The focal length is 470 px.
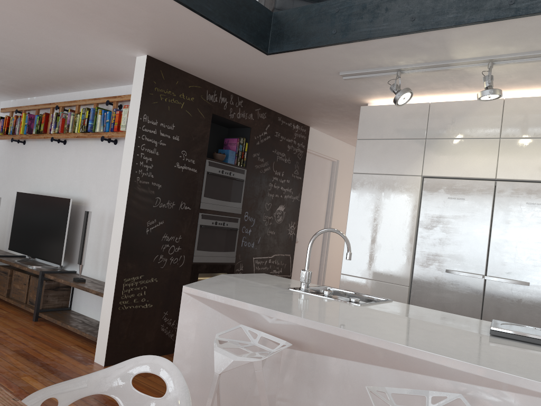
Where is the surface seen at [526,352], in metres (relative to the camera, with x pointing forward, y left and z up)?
(1.93, -1.06, -0.61)

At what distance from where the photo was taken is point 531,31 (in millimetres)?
2564

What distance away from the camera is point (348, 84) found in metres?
3.90

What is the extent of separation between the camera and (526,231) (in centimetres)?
337

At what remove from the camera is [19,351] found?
3.80 meters

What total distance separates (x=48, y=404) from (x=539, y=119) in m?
3.83

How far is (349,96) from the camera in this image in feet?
13.9

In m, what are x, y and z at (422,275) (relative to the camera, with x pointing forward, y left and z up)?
(3.78, -1.23, -0.58)

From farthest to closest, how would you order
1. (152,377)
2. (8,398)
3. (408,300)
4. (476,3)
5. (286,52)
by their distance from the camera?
(408,300), (152,377), (286,52), (476,3), (8,398)

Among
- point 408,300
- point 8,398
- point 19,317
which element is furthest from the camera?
point 19,317

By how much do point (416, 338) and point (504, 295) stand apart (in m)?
1.79

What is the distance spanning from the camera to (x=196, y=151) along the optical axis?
4.29m

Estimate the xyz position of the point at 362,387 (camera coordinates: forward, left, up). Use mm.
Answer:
(2039, -399, -801)

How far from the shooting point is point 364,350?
2000mm

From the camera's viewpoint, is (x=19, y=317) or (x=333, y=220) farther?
(x=333, y=220)

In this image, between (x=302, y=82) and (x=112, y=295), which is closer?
(x=112, y=295)

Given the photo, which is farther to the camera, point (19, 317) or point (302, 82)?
point (19, 317)

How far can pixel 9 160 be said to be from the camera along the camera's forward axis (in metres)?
6.29

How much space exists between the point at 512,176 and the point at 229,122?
8.58 feet

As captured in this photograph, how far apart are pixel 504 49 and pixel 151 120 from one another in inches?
103

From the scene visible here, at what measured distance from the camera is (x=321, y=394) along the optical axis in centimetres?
217

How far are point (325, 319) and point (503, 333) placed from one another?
0.80m

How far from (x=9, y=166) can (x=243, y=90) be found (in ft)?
12.3
